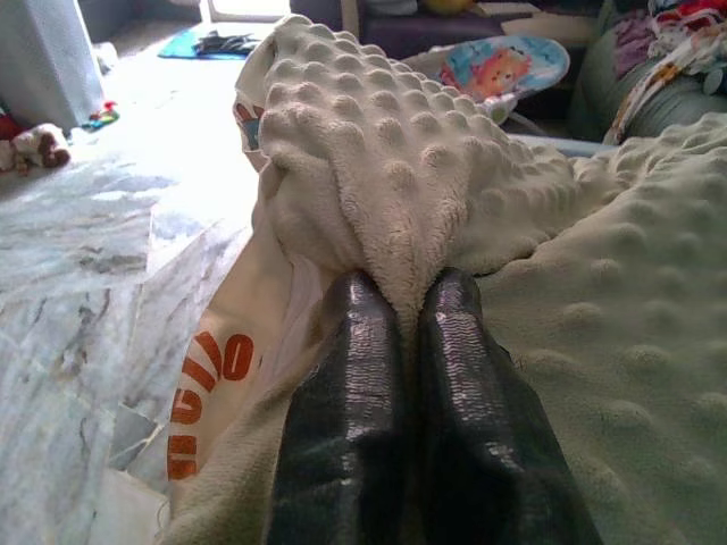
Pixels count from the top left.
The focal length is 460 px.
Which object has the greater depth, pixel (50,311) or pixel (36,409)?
Pixel (50,311)
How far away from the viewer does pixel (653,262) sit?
125 mm
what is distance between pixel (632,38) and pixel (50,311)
1621 mm
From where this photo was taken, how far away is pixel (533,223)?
142 mm
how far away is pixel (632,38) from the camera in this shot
1208 mm
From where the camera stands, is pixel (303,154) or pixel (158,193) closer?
Pixel (303,154)
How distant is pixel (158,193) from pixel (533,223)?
1500 mm
